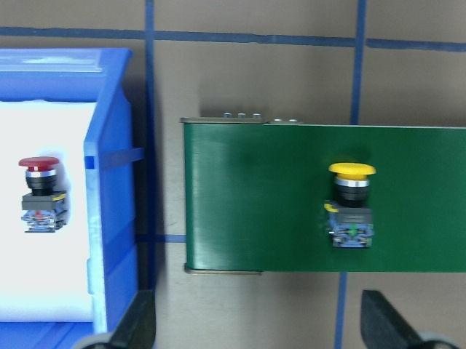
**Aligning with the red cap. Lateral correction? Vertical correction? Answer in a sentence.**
The planar move that aligns the end effector with the red cap is 0.215 meters to the left and 0.049 meters up.

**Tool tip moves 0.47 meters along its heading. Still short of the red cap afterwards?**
no

